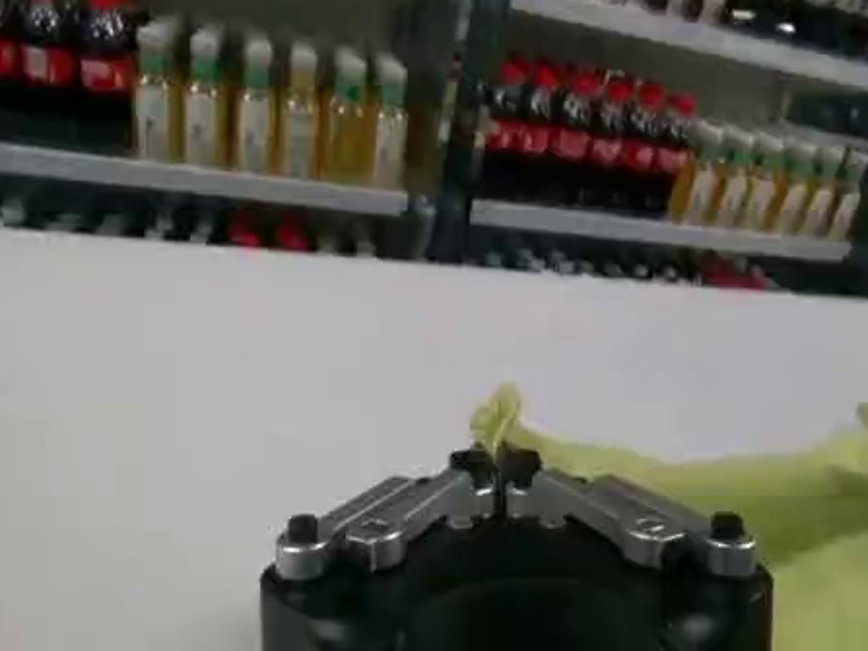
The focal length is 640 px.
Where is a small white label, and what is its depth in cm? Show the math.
Pixel: (150, 96)
Edges: (149, 86), (154, 158)
Size in pixels = √((154 - 149)² + (158 - 86)²) = 72 px
Actual size ≈ 10.5 cm
Distance = focal length × actual size / size in pixels = 640 × 10.5 / 72 = 93.3 cm
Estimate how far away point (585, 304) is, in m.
0.597
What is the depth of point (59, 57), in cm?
90.6
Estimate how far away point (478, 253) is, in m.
1.344
